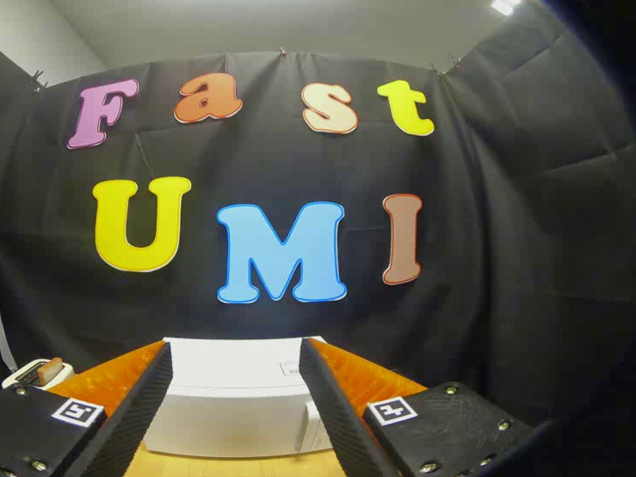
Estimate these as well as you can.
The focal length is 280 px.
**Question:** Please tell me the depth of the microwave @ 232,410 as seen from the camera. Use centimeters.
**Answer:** 37.1 centimeters.

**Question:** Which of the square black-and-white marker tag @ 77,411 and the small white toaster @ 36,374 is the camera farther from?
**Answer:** The small white toaster.

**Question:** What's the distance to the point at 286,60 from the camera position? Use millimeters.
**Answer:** 860 millimeters.

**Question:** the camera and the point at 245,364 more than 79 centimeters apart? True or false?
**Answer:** False.

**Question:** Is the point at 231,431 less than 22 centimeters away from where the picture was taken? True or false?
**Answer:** False.

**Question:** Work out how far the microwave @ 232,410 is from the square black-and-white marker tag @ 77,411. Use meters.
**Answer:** 0.416 meters.

